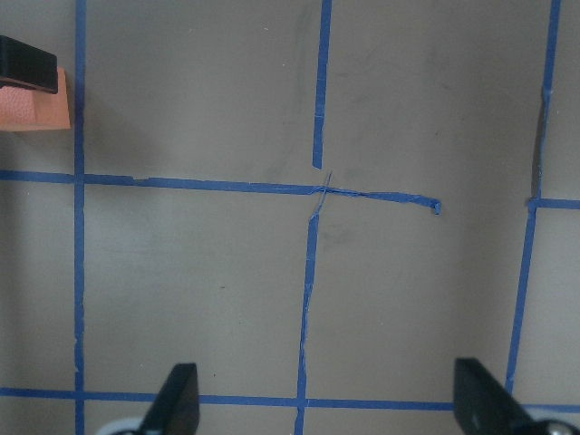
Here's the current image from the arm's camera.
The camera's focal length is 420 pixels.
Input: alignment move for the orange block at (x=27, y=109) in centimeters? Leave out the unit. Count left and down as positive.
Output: [24.2, -13.1]
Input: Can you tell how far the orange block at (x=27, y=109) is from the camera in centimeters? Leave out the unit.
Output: 36.1
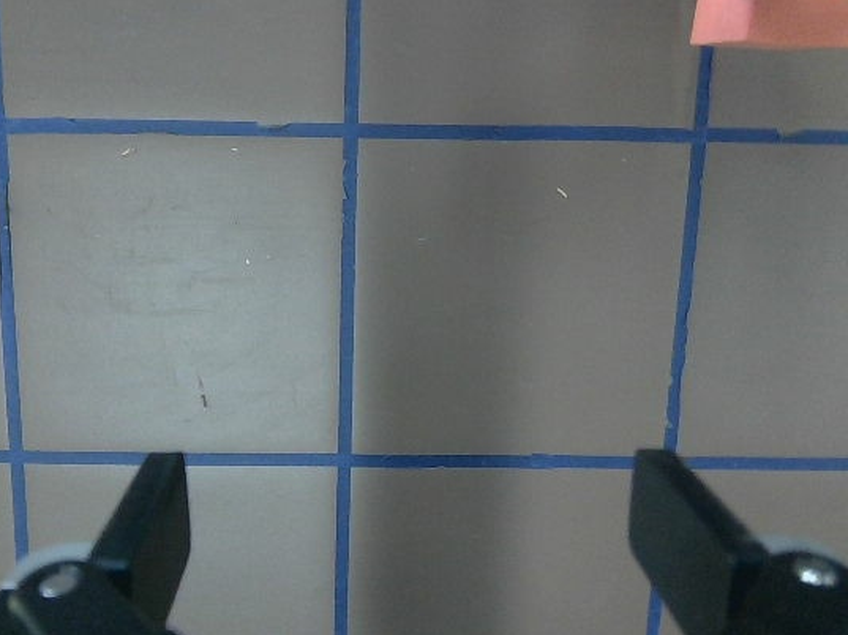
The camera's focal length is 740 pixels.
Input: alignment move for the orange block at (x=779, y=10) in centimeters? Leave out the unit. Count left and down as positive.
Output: [-20.6, -13.3]
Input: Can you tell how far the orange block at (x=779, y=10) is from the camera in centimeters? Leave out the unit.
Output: 38.8
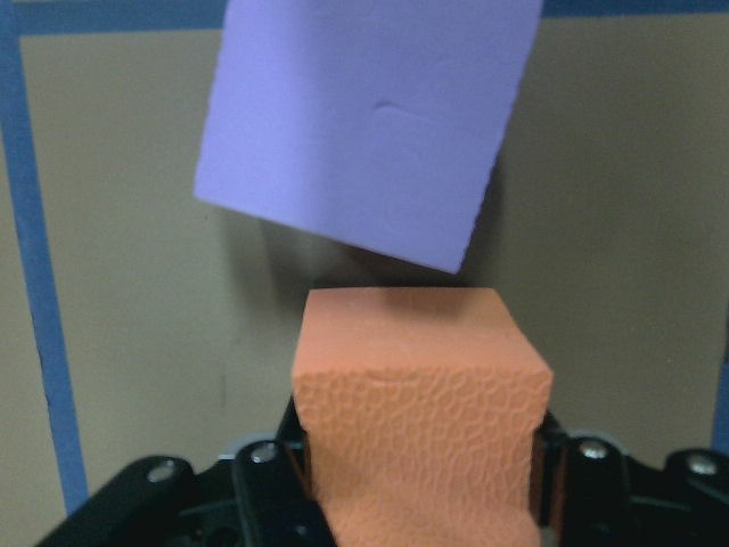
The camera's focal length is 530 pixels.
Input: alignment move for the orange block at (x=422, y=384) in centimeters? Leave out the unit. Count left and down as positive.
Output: [0.0, -2.1]
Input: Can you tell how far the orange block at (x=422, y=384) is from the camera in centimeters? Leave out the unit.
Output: 12.1
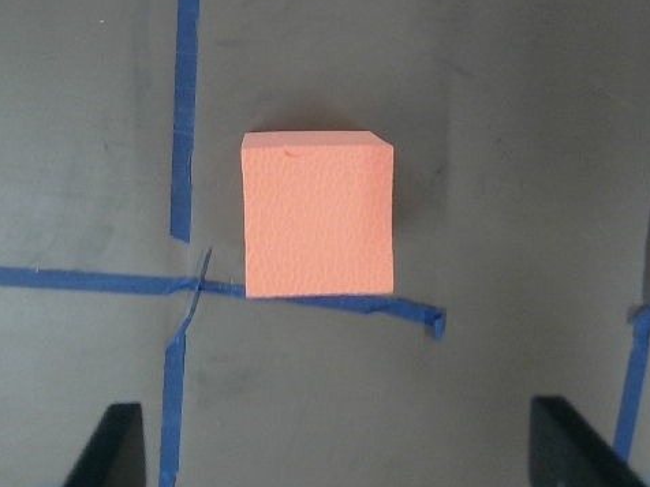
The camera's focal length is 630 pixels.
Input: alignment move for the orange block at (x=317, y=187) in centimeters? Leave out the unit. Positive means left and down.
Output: [0.0, -4.8]
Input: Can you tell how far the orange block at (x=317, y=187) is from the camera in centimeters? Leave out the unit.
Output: 24.4
